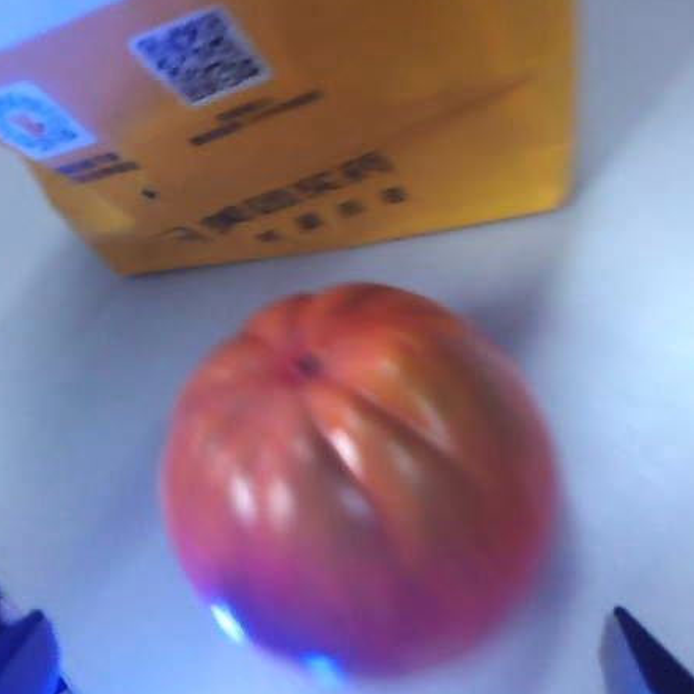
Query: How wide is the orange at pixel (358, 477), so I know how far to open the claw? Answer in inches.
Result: Maybe 2.8 in.
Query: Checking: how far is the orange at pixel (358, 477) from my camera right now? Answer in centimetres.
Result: I'd estimate 11.1 cm.
